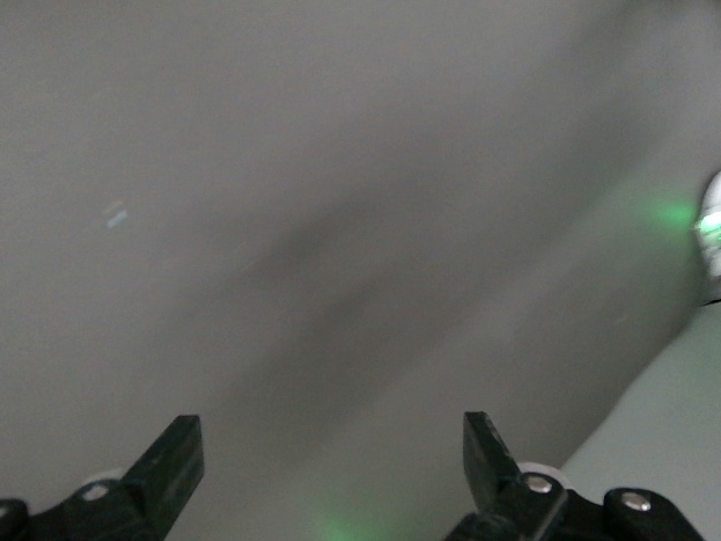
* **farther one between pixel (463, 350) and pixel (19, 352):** pixel (463, 350)
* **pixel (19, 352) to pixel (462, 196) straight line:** 49 centimetres
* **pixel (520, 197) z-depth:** 61 centimetres
